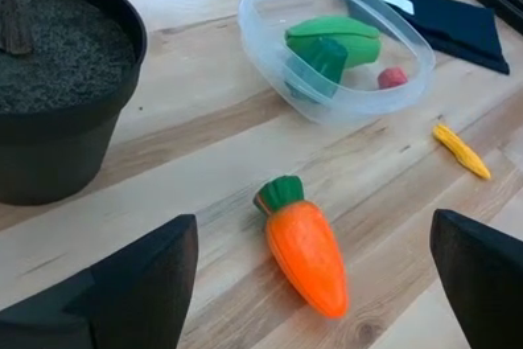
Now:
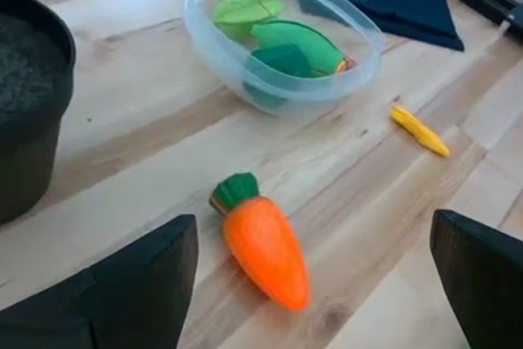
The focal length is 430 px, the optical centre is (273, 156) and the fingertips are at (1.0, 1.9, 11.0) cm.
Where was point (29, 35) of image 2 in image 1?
[100, 21]
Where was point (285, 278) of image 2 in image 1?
[325, 284]
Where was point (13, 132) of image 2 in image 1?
[81, 114]
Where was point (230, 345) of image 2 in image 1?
[265, 345]
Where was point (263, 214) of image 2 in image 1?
[308, 218]
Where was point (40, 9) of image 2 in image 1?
out of view
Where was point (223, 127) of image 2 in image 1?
[268, 129]
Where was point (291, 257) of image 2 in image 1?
[332, 263]
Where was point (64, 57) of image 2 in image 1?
[132, 45]
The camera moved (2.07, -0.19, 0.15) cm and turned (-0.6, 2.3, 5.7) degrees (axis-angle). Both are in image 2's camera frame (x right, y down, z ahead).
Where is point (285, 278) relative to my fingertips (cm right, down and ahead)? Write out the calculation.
Same point in image 1: (325, 284)
Lens distortion: small
Corrected for the turn = (325, 284) rotated by (0.6, -2.3, -5.7) degrees = (320, 274)
Disparity in x = 320 - 285 = 35 px
Pixels from centre = 320 - 273 = 47 px
Depth = (focal length * move right - pixels from centre * move ahead) / disparity = (430 * 2.07 - 47 * 0.15) / 35 = (890.1 - 7.05) / 35 = 883.05 / 35 = 25.2 cm
Right of the camera = (x - centre x) * depth / focal length = (285 - 273) * 25.2 / 430 = 0.7 cm
Down from the camera = (y - centre y) * depth / focal length = (278 - 156) * 25.2 / 430 = 7.1 cm
Offset = (right, down, depth) - fingertips = (0.7, 7.1, 25.2) - (1.0, 1.9, 11.0) = (-0.3, 5.2, 14.2) cm
Between the fingers? no
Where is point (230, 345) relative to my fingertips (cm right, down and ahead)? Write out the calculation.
Same point in image 1: (265, 345)
Lens distortion: small
Corrected for the turn = (265, 345) rotated by (0.6, -2.3, -5.7) degrees = (266, 340)
Disparity in x = 266 - 230 = 36 px
Pixels from centre = 266 - 273 = -7 px
Depth = (focal length * move right - pixels from centre * move ahead) / disparity = (430 * 2.07 - (-7) * 0.15) / 36 = (890.1 - (-1.05)) / 36 = 891.15 / 36 = 24.8 cm
Right of the camera = (x - centre x) * depth / focal length = (230 - 273) * 24.8 / 430 = -2.5 cm
Down from the camera = (y - centre y) * depth / focal length = (345 - 156) * 24.8 / 430 = 10.9 cm
Offset = (right, down, depth) - fingertips = (-2.5, 10.9, 24.8) - (1.0, 1.9, 11.0) = (-3.5, 9.0, 13.8) cm
Between the fingers? no
